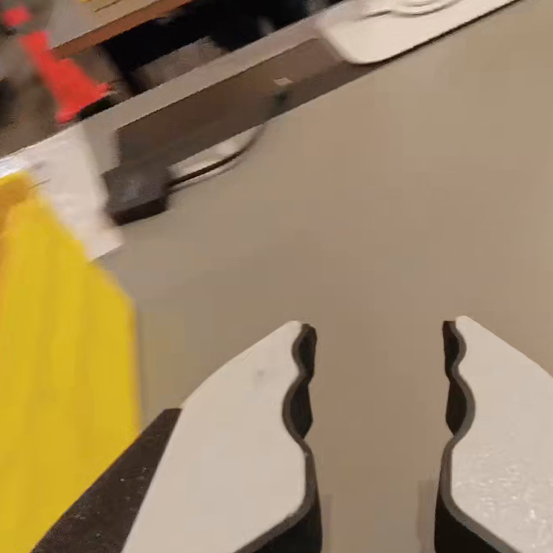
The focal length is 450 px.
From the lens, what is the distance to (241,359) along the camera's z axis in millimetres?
110

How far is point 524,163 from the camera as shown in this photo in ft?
0.994

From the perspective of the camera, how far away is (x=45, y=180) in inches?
22.42

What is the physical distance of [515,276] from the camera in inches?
9.59

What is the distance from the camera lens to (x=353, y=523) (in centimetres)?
19.0

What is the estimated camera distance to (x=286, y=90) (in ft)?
1.671

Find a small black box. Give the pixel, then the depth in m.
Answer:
(135, 189), 0.457 m

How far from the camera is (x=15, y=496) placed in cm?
16.8

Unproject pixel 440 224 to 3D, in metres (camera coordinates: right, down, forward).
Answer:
(0.113, -0.034, 0.297)

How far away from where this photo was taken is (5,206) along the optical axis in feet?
1.041

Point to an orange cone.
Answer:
(56, 64)
